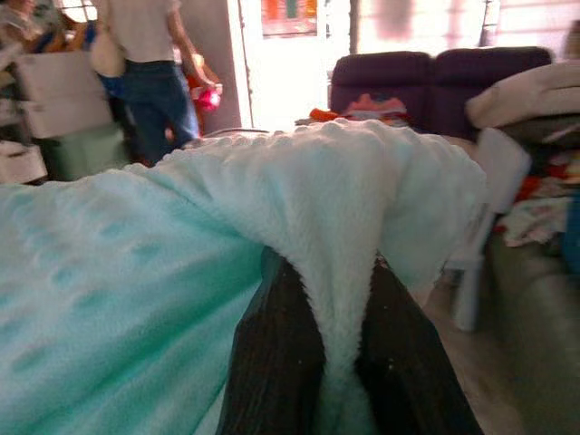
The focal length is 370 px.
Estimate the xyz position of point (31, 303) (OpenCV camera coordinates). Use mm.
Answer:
(-69, 23, 98)

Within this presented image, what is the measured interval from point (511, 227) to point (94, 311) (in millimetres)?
1139

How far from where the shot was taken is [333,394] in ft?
0.203

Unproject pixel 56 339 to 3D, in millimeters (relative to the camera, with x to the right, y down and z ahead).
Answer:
(-54, 29, 85)

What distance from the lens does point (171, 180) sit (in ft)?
0.397

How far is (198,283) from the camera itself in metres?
0.095

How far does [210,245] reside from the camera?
0.098 m

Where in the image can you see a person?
[154,72]

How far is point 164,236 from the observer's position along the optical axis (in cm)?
10.4

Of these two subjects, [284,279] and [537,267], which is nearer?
[284,279]

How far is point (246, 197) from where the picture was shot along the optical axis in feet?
0.298

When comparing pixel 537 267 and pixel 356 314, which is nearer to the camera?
pixel 356 314

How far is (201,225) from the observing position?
10.3 centimetres

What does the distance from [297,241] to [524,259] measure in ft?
3.419

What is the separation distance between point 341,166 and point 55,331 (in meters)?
0.077

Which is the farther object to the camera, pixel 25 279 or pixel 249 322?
pixel 25 279

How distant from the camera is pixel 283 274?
0.067 metres

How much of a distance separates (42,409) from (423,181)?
4.72 inches
